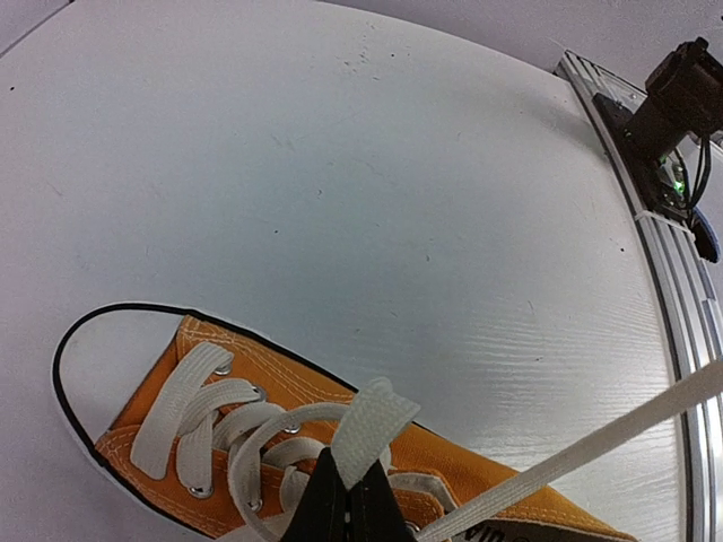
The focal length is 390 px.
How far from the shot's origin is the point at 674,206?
30.7 cm

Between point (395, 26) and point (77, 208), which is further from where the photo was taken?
point (395, 26)

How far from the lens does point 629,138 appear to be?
1.115ft

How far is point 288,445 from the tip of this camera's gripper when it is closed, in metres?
0.029

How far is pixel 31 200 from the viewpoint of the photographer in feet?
0.632

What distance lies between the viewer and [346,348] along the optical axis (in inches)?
7.45

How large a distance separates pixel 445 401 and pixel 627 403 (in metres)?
0.141

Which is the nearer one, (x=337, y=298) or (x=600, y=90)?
(x=337, y=298)

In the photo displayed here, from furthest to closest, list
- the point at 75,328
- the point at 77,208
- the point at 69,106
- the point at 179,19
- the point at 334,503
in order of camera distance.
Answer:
the point at 179,19
the point at 69,106
the point at 77,208
the point at 75,328
the point at 334,503

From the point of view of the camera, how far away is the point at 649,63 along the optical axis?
0.422 metres

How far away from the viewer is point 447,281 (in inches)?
8.74

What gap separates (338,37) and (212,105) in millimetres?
174

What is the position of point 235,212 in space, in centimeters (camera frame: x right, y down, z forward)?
(-6.8, -3.0, 21.9)

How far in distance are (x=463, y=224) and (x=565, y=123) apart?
23.9 centimetres

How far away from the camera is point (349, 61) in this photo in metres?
0.333

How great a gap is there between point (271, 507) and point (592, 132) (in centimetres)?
47.1

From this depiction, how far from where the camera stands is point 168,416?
4.13 inches

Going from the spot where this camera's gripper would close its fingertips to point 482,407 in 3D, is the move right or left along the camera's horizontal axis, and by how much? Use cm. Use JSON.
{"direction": "right", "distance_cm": 6.9}

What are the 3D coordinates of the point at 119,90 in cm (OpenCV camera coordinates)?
(-19.5, -14.5, 26.0)

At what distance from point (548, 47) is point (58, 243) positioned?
60.4 centimetres

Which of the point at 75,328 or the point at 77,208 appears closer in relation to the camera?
the point at 75,328

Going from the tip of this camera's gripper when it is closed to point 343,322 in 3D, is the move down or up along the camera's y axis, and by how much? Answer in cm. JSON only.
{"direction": "up", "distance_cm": 2.2}

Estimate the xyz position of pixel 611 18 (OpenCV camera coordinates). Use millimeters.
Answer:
(369, -348, 382)

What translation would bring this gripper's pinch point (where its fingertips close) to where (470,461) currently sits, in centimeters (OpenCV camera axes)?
(4.6, 2.5, 3.9)

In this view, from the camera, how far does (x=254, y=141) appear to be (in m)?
0.252

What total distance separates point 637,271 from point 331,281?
26.4 cm

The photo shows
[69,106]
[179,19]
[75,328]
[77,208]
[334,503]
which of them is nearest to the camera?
[334,503]
